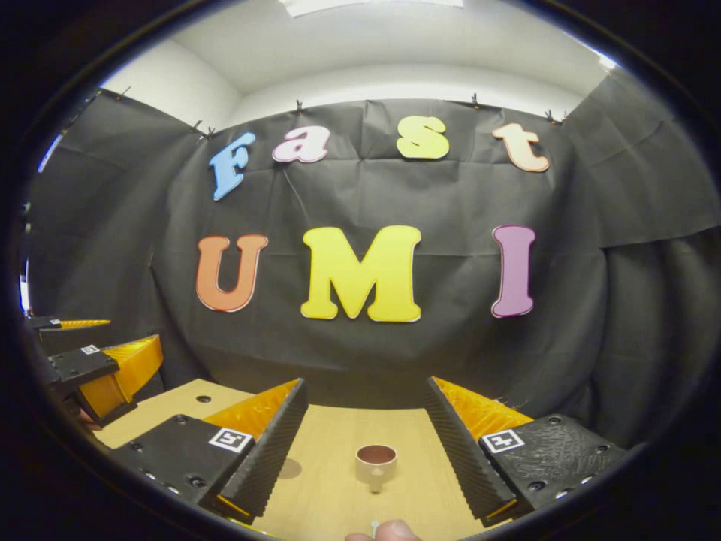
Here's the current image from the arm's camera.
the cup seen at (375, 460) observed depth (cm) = 35.2
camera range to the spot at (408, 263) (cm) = 72.0
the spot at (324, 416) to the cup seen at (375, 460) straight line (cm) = 29.3
